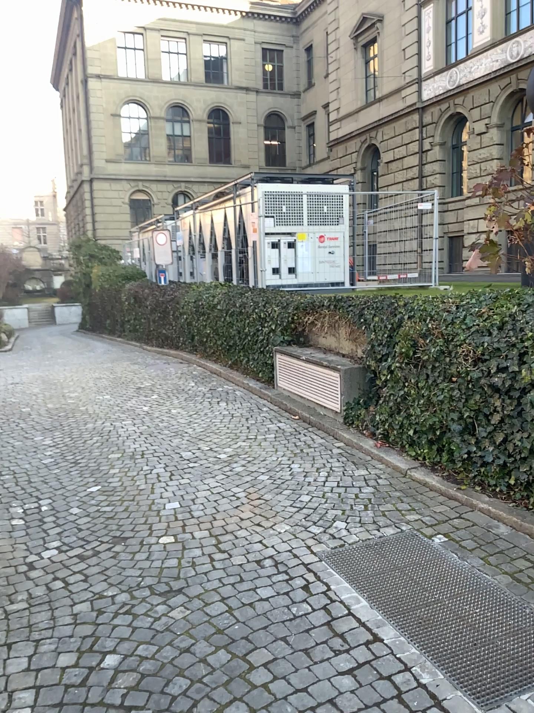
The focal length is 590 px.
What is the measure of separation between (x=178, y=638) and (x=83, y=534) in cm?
130

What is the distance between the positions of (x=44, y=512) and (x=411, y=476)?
2.62 m

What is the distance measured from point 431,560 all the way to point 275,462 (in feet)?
6.18

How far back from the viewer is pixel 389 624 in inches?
104

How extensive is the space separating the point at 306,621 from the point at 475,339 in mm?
2242

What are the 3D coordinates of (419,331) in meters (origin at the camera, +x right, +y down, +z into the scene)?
(1.18, -0.13, 4.55)

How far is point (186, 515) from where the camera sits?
3.93 metres

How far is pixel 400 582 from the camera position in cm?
299

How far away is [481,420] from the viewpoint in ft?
13.0

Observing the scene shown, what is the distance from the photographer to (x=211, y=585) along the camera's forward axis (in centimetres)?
305

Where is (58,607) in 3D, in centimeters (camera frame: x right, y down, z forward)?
(-102, 127, 291)

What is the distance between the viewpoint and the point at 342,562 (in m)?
3.21

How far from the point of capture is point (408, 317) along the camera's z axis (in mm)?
4805

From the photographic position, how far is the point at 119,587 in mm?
3066

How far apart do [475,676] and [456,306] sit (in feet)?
8.80

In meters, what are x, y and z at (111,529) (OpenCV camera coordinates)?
(-0.98, 1.15, 3.77)

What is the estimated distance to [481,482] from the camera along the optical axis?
394 centimetres
